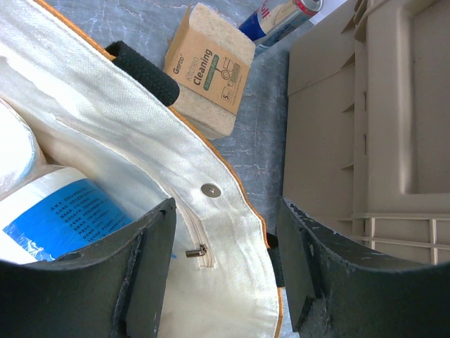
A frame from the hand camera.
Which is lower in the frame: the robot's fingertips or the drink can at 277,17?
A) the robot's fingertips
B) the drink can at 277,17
A)

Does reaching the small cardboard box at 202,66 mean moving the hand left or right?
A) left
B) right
A)

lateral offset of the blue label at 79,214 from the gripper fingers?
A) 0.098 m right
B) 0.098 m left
B)

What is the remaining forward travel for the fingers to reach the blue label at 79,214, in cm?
1.4 cm

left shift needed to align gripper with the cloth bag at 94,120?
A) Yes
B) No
A)

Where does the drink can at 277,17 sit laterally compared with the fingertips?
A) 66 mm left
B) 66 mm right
B)

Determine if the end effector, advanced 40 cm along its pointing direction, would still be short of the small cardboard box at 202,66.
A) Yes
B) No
B)

